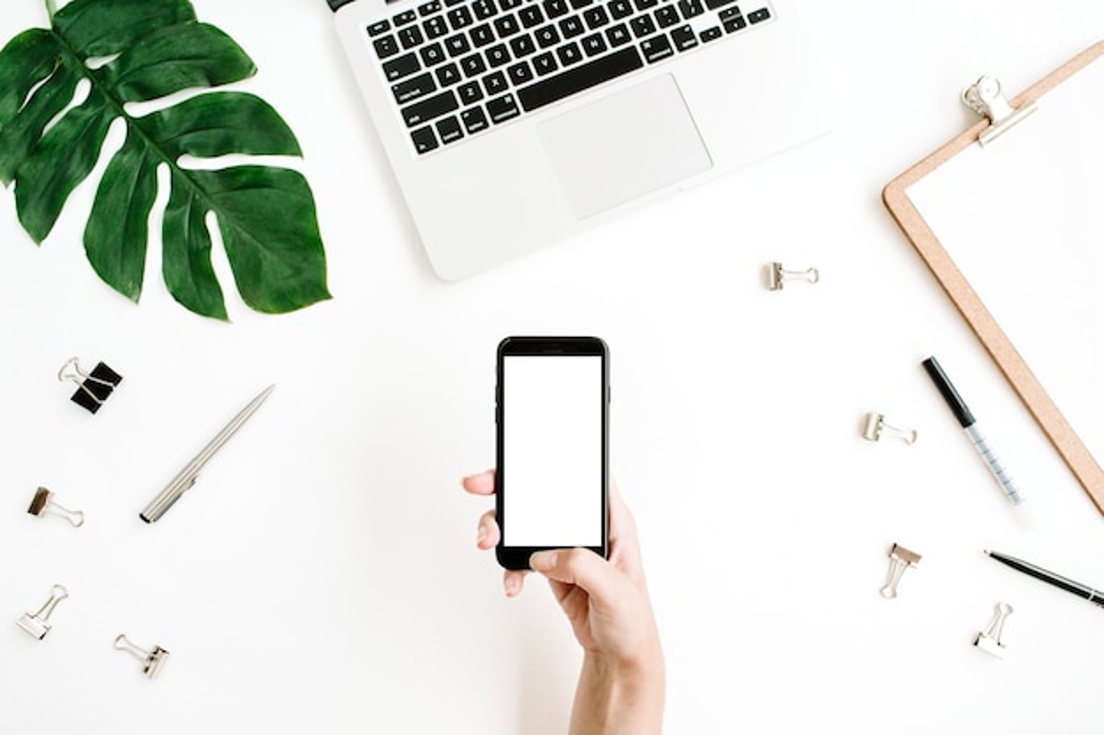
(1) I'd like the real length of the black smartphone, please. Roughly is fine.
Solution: 0.16m.
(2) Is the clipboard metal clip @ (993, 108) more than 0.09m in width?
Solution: No.
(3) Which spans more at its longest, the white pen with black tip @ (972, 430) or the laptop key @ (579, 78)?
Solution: The white pen with black tip.
